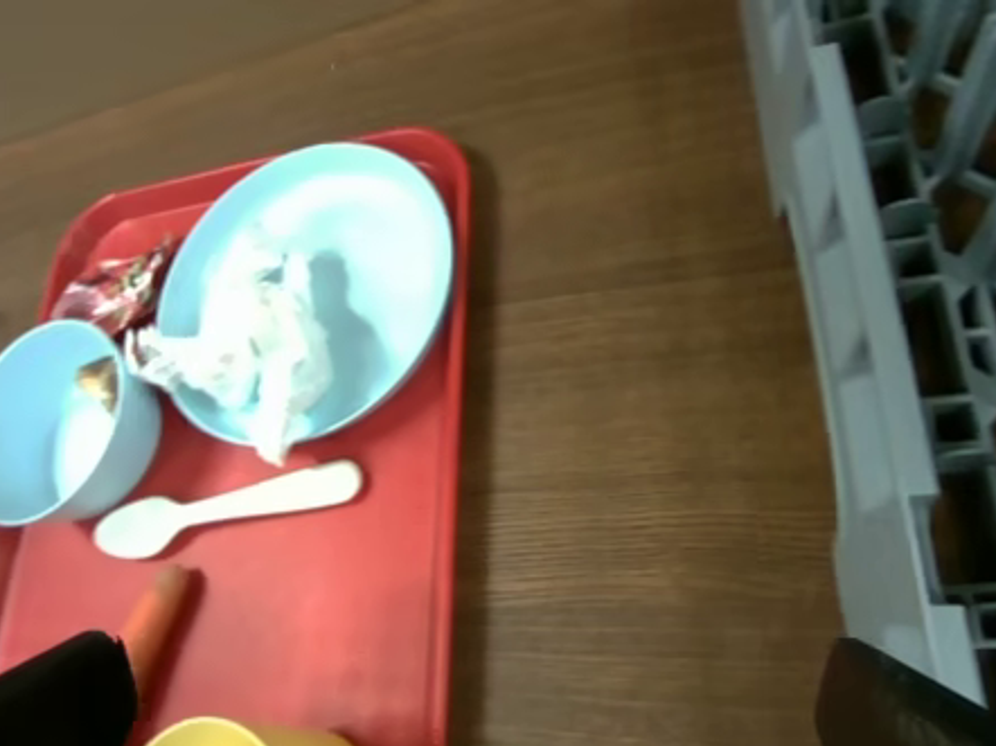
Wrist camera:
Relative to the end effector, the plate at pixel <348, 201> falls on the left.
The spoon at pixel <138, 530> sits 35.0 cm from the gripper's fingertips.
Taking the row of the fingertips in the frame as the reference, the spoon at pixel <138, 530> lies above it.
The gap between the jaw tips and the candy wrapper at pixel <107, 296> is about 44.6 cm.
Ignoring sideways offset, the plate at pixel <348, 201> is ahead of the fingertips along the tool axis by 36.8 cm.
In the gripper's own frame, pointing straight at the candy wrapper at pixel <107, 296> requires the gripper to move down.
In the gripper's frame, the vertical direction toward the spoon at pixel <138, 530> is down.
